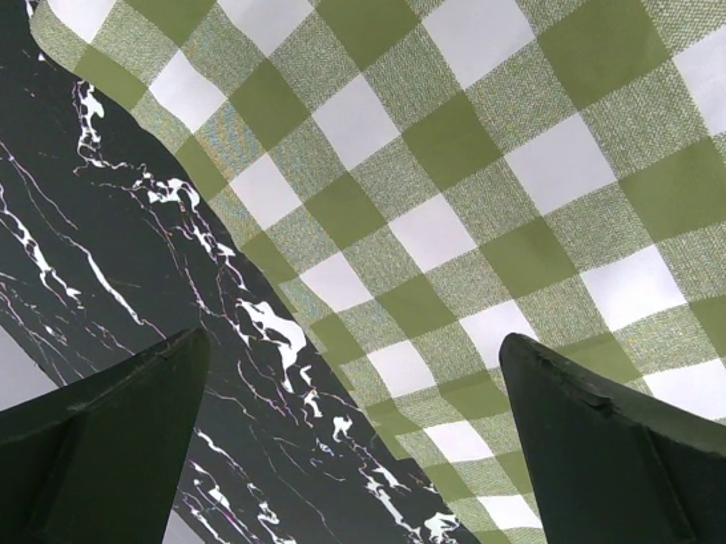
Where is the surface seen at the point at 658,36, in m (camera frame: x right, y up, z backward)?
(0.075, 0.060, -0.131)

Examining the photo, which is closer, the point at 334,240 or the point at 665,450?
the point at 665,450

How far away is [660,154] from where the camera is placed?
0.145 m

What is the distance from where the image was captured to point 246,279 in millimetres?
244

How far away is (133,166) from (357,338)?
0.129 meters

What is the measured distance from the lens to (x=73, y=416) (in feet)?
0.266

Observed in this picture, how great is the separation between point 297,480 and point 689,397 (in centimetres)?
22.3

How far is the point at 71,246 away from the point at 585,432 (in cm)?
28.5

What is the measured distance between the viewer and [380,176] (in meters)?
0.186

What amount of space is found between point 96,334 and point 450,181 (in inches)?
10.17

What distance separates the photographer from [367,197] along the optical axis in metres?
0.193

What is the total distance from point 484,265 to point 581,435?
9.5 cm

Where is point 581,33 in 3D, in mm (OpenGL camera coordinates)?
(59, 64, -139)

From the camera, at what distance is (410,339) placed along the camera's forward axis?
0.219 m

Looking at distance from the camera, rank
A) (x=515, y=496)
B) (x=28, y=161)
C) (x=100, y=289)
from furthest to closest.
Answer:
(x=100, y=289) > (x=28, y=161) > (x=515, y=496)

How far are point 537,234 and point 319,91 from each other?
0.290 ft

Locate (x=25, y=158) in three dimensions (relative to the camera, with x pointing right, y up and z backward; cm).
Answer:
(-17.5, 5.9, -26.7)

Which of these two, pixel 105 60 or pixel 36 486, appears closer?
pixel 36 486

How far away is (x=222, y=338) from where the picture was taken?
274mm

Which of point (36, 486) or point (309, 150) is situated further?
point (309, 150)

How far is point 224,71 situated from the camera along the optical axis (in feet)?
0.610

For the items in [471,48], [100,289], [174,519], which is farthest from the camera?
[174,519]

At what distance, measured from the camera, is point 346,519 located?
315 mm
